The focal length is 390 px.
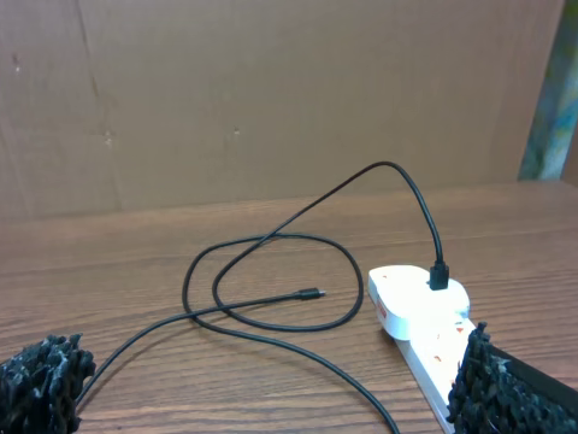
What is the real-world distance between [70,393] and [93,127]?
55.0 cm

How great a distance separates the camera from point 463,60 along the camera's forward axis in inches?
22.89

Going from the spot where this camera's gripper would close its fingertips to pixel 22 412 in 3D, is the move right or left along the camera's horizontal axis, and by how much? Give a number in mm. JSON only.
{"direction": "left", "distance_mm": 46}

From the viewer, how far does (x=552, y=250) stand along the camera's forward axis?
47.1 centimetres

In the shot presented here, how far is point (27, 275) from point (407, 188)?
0.557 meters

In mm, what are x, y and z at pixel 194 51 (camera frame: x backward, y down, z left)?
(-531, -228, 131)

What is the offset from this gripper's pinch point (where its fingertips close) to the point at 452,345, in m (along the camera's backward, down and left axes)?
(-0.207, 0.063, -0.128)

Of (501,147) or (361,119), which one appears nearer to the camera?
(361,119)

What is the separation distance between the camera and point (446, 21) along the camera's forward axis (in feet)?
1.823

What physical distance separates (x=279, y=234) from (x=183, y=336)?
0.680 feet

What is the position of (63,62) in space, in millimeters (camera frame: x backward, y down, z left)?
(-515, -211, 308)

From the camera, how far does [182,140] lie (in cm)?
57.9

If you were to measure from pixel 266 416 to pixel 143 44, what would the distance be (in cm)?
48.3

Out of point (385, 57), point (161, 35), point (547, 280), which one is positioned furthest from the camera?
point (385, 57)

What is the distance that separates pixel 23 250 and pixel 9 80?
0.769ft

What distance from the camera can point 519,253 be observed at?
1.534 ft

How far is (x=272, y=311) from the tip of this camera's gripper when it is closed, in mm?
297

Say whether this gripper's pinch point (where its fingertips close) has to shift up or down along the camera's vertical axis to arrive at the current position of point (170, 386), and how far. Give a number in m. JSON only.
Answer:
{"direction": "down", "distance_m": 0.100}

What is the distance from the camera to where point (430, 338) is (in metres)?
0.306

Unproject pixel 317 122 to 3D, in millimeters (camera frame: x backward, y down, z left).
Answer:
(-593, -143, -42)

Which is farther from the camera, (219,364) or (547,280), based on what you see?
(547,280)

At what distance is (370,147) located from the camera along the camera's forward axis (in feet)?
2.033

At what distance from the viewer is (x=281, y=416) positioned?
11.12 inches

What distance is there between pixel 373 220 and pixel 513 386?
485mm

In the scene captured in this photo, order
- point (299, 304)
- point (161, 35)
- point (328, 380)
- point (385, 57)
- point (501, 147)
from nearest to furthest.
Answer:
1. point (328, 380)
2. point (299, 304)
3. point (161, 35)
4. point (385, 57)
5. point (501, 147)

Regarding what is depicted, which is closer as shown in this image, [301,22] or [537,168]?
[301,22]

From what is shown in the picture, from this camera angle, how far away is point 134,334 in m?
0.359
